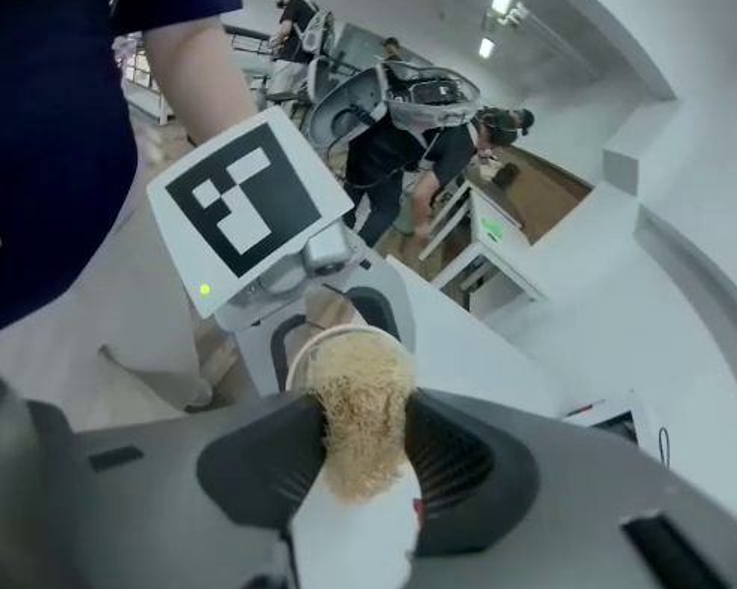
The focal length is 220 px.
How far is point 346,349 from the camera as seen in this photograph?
11.0cm

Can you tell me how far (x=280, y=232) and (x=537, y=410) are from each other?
2.315 ft

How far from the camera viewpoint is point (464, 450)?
66mm

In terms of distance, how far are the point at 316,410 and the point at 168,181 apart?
0.383 feet

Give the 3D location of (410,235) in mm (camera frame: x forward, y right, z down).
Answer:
(2101, 406, -567)

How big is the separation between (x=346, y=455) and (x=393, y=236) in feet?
6.476

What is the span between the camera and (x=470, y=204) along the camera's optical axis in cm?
146.9

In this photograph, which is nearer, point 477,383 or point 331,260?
point 331,260

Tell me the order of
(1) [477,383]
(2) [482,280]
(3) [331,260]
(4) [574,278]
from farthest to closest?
(2) [482,280]
(4) [574,278]
(1) [477,383]
(3) [331,260]

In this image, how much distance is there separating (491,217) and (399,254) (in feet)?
2.701

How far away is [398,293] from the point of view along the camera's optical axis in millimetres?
170

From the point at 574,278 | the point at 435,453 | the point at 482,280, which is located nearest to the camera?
the point at 435,453

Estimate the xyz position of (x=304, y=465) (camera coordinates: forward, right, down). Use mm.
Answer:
(86, -28, 77)

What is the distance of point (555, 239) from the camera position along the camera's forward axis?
1.226 m

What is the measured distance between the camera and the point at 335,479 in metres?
0.102

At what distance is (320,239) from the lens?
11.4 centimetres

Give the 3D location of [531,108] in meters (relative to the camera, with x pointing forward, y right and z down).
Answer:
(2.778, 3.017, -3.331)

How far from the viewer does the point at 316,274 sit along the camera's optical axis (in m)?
0.134

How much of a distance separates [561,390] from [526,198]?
2428 mm

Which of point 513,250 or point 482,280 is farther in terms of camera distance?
point 482,280

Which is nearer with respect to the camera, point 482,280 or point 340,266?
point 340,266

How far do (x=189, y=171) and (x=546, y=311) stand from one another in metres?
1.673

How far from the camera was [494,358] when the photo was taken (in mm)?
512
